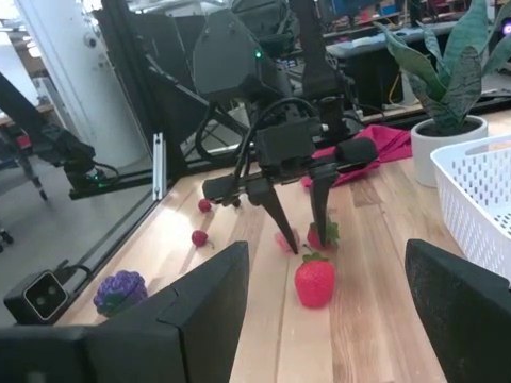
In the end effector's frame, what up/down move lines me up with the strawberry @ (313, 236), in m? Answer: down: 0.135
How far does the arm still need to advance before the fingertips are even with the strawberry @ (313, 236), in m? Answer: 0.268
